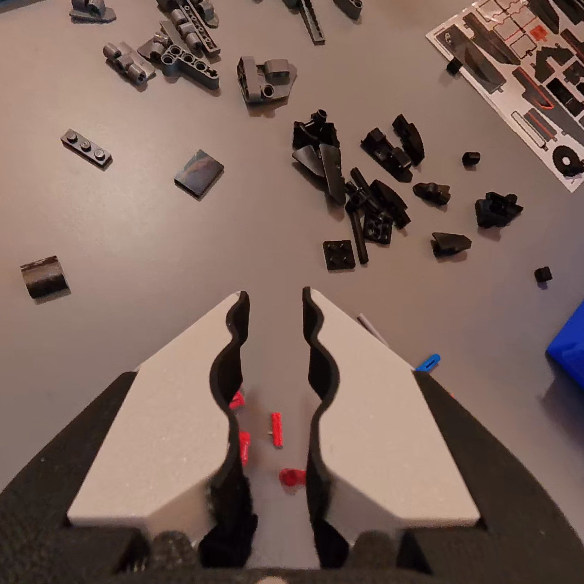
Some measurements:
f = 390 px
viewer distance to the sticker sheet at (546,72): 321 millimetres
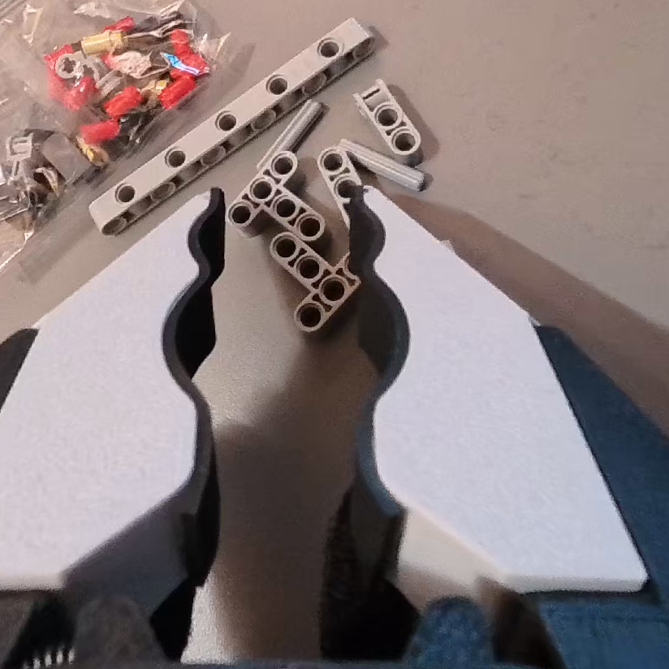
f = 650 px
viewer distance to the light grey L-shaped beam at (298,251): 153 millimetres
